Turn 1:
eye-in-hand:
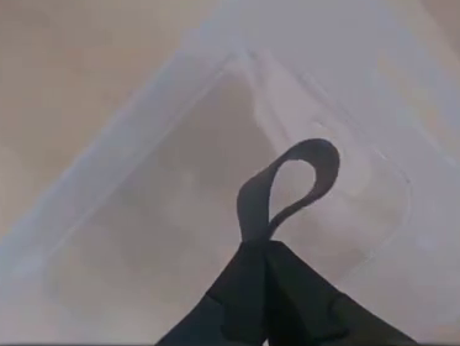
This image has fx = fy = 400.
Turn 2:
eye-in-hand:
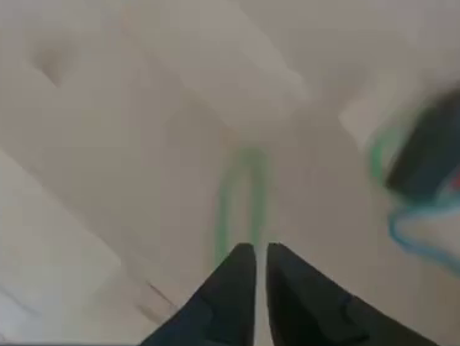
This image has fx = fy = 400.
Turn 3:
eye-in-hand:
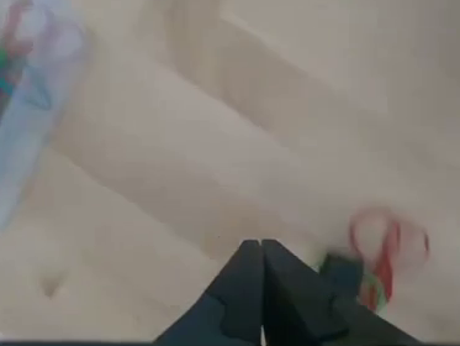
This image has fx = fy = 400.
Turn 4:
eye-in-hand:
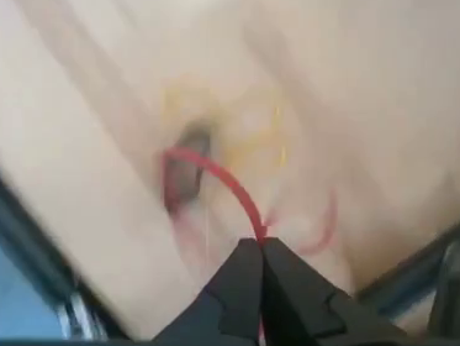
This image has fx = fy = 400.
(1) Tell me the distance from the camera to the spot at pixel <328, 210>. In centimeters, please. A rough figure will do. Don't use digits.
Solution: twenty-six centimetres
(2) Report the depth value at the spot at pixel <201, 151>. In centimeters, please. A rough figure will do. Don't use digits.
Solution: twenty-five centimetres
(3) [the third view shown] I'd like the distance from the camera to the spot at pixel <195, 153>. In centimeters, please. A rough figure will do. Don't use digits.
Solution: twenty-eight centimetres
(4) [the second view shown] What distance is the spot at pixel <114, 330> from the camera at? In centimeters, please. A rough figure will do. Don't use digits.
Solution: twenty-four centimetres
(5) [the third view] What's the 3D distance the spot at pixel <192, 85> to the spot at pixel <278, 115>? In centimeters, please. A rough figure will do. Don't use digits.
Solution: six centimetres
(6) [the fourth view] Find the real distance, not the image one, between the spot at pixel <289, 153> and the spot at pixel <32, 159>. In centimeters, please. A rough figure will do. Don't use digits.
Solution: sixteen centimetres
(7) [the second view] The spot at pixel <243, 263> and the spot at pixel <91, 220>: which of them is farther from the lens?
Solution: the spot at pixel <91, 220>
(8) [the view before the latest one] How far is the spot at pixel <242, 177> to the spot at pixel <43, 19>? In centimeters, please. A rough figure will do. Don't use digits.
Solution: eighteen centimetres
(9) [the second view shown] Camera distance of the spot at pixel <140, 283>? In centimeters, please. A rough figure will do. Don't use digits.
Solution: twenty-three centimetres
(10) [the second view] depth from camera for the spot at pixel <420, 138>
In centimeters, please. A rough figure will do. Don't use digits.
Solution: twenty-two centimetres
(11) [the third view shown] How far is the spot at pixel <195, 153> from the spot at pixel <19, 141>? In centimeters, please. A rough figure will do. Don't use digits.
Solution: thirteen centimetres
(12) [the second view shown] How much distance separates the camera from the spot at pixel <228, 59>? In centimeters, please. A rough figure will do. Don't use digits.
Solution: twenty centimetres
